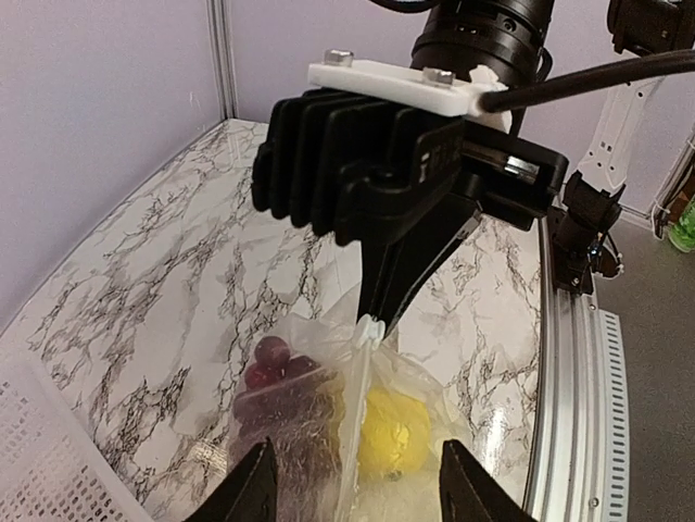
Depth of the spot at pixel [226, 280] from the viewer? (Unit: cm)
About 46.2cm.
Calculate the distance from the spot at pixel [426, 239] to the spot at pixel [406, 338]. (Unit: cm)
It comes to 29.5cm.
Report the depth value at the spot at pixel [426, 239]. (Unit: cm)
The spot at pixel [426, 239] sits about 13.9cm away.
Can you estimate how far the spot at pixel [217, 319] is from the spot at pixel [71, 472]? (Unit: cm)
Estimated: 25.7cm.
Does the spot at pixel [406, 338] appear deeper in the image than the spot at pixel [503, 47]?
Yes.
